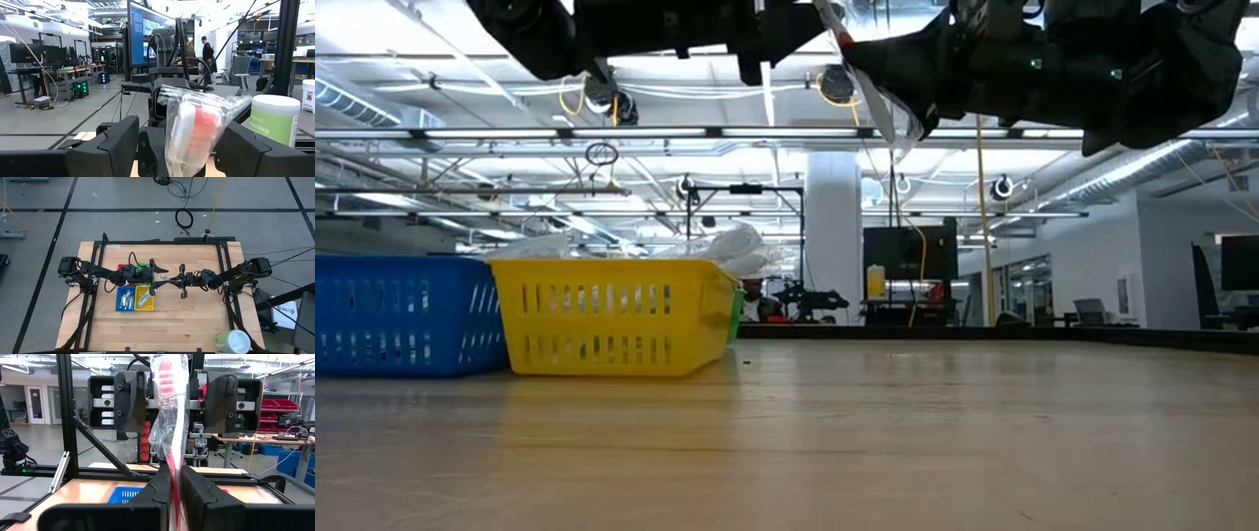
### Between the white cylinder near (275, 120) and the spot at pixel (6, 78), which is nearer the lens?
The white cylinder near (275, 120).

### How far from the camera would you say the spot at pixel (85, 88) is? Roughly is fine.
467 cm.

### How far into the scene is the spot at pixel (31, 9), counting from the camera? Roughly is fine.
454 cm.

### depth from camera for the spot at pixel (47, 85)
Roughly is fine.
403 cm.

